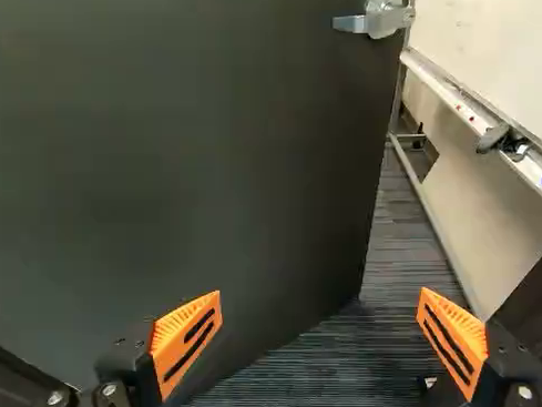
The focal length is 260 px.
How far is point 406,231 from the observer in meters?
1.38

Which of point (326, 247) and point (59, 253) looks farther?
point (326, 247)

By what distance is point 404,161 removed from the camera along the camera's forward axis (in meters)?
1.76

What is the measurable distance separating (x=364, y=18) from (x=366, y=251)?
0.71 meters

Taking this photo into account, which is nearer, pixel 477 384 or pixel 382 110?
pixel 477 384

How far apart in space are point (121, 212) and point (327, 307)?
81.9 cm

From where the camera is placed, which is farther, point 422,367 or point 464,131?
point 464,131

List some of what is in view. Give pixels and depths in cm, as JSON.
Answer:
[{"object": "door", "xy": [172, 159], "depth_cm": 49.7}]

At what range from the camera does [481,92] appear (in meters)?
0.89

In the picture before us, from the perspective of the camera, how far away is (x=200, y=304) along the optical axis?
0.544ft

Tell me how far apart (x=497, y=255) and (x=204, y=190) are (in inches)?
43.68

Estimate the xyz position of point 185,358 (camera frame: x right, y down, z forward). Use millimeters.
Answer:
(-47, 86, 144)

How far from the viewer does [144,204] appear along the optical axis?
1.698 feet

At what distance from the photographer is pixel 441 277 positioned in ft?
3.65

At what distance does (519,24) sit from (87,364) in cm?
146.4

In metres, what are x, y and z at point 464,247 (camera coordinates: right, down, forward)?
(0.923, 0.206, 1.113)

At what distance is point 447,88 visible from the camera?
1132 millimetres

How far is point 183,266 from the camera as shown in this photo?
0.62 metres
